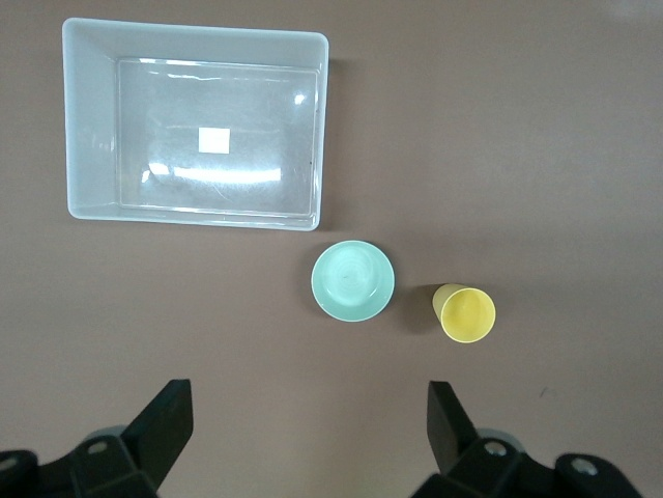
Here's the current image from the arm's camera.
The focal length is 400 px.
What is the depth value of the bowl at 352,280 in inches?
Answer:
24.7 inches.
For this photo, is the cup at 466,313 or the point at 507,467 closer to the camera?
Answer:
The point at 507,467.
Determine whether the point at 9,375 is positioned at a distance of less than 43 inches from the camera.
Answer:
Yes.
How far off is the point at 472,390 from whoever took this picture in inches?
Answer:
25.9 inches.
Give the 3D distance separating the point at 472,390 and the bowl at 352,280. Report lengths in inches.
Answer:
10.7 inches.
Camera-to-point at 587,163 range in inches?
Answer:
24.0 inches.
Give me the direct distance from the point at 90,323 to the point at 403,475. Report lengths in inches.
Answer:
22.5 inches.
